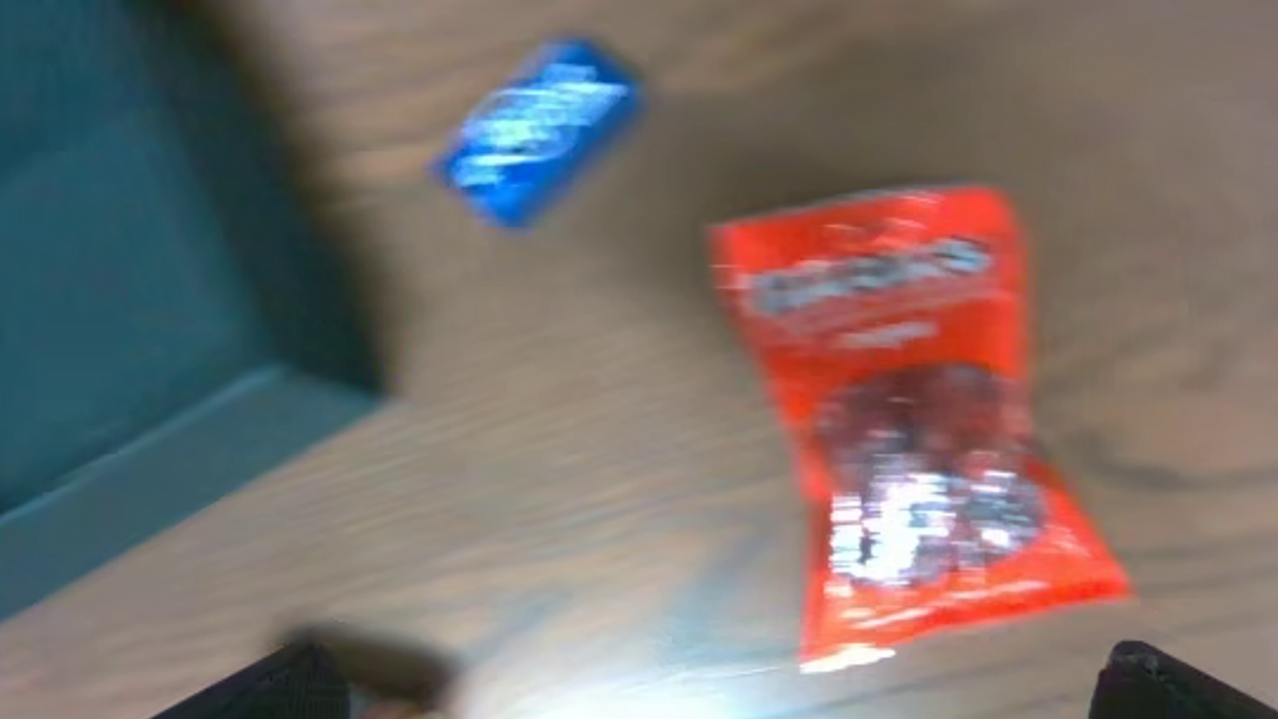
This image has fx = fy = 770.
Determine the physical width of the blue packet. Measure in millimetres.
around 43 mm

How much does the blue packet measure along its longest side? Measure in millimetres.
around 81 mm

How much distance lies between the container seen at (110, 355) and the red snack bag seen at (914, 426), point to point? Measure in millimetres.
around 333 mm

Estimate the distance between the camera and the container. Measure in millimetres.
around 324 mm

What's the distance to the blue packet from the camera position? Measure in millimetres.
around 299 mm

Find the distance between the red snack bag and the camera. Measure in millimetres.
around 261 mm

